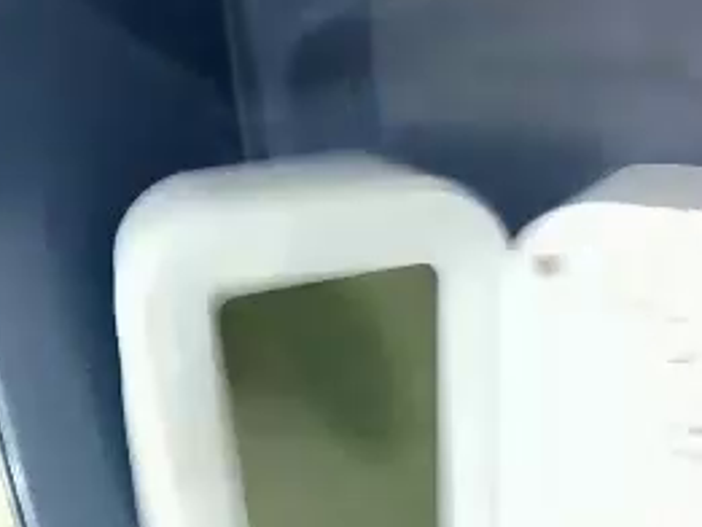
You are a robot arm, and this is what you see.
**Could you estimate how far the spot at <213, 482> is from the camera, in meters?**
0.177 m

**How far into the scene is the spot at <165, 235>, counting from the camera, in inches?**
6.5 in

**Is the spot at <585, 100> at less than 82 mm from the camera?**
no

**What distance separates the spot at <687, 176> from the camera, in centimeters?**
17.1 cm

